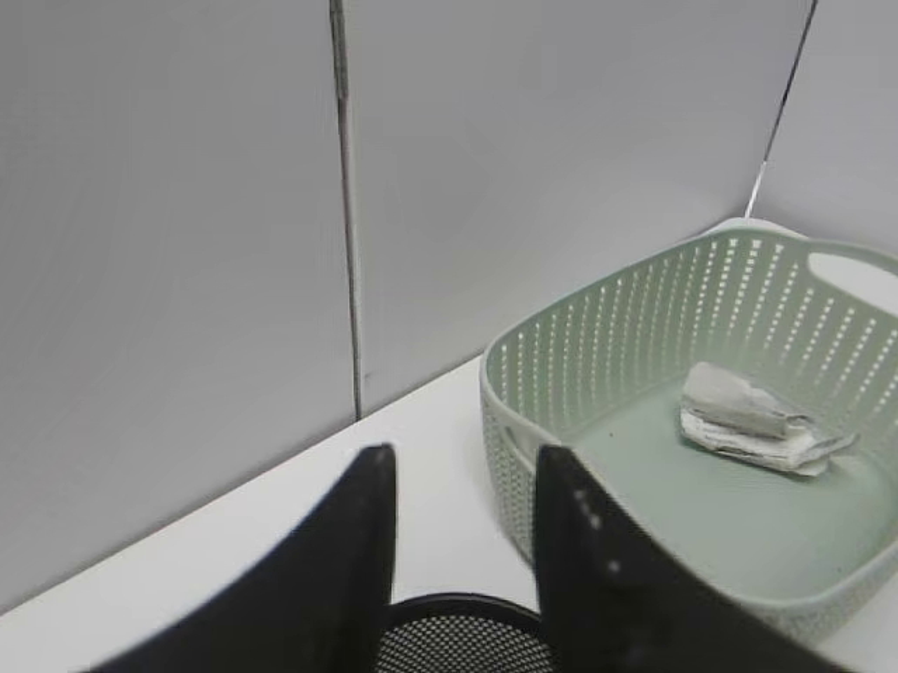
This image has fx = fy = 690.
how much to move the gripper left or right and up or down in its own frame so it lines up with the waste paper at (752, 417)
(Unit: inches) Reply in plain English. It's 5.8 in right and 3.9 in down.
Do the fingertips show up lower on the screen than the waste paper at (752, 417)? Yes.
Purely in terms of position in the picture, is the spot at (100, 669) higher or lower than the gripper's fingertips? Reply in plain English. In the picture, the spot at (100, 669) appears lower than the gripper's fingertips.
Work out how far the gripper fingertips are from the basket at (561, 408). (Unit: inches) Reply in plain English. 9.3 in in a straight line.
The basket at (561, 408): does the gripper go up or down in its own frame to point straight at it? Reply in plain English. It's down.
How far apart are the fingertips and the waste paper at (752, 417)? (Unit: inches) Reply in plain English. It measures 10.7 in.
